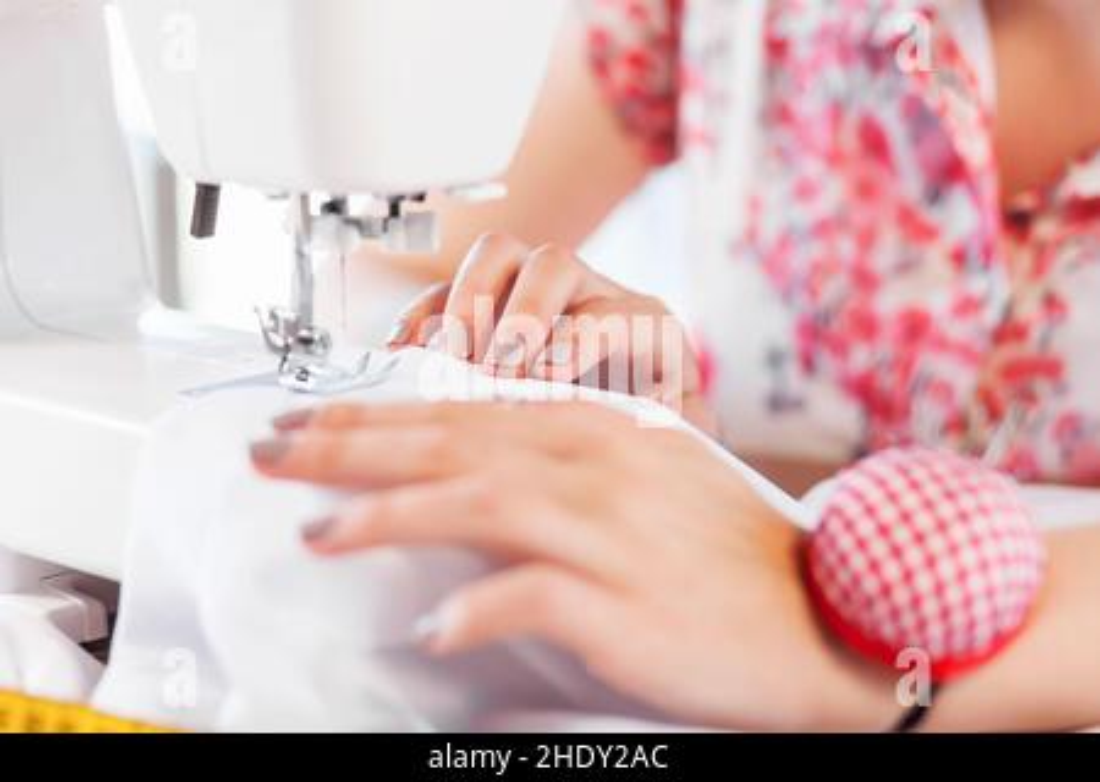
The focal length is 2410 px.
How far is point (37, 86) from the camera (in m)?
0.775
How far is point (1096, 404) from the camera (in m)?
0.832
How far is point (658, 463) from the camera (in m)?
0.657
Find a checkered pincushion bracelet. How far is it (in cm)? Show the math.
Location: (925, 563)
Edge pixels: (834, 487), (1015, 636)
Apparent size = √((1015 - 834)² + (636 - 487)²) = 234 px
True size ≈ 6.2 cm
Depth = focal length × true size / apparent size = 2410 × 6.2 / 234 = 63.9 cm
